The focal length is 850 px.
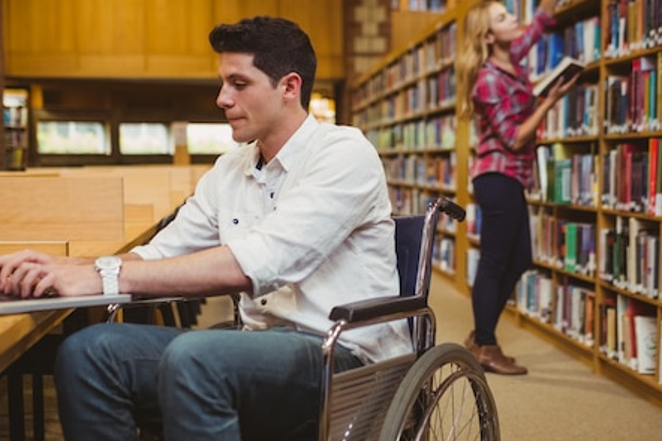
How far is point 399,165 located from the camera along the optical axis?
850 centimetres

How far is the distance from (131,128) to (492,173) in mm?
8881

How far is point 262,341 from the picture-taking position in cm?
139

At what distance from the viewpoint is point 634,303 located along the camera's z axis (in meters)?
3.50

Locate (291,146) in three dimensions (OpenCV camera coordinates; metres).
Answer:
(-0.08, -0.15, 1.71)

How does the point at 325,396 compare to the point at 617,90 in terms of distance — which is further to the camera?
the point at 617,90

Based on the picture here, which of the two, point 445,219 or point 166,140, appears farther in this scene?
point 166,140

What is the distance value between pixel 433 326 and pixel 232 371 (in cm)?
50

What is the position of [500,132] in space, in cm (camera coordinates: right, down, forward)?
(72, -37, 360)

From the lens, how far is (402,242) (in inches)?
70.2

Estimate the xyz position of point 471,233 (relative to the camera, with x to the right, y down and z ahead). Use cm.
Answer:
(99, 9, 594)

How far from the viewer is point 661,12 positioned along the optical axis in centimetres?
318

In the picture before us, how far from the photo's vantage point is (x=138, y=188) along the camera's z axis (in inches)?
168

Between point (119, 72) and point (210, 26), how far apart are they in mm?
1341

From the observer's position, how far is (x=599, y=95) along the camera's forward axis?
372 cm

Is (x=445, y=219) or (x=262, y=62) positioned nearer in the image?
(x=262, y=62)

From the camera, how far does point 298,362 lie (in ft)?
4.58

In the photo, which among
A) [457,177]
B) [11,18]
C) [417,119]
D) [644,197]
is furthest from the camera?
[11,18]

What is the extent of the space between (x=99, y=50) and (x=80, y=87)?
1.36 meters

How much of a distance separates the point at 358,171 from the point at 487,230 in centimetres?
216

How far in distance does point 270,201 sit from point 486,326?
213 cm

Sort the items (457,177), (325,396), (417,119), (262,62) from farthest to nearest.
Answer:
(417,119) → (457,177) → (262,62) → (325,396)

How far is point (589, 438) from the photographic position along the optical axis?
2.82 m
